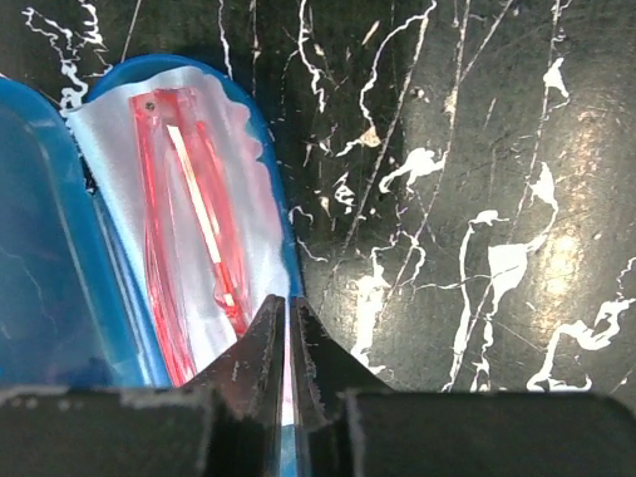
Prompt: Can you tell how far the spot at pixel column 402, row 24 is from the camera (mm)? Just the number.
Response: 149

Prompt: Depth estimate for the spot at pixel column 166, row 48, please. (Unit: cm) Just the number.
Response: 15.4

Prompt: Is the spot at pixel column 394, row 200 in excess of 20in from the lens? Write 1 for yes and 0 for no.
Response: 0

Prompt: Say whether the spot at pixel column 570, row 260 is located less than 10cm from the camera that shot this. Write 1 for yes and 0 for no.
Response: 0

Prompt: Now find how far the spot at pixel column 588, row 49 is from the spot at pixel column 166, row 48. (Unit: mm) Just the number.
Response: 128

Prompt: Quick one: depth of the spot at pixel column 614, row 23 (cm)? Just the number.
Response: 14.7

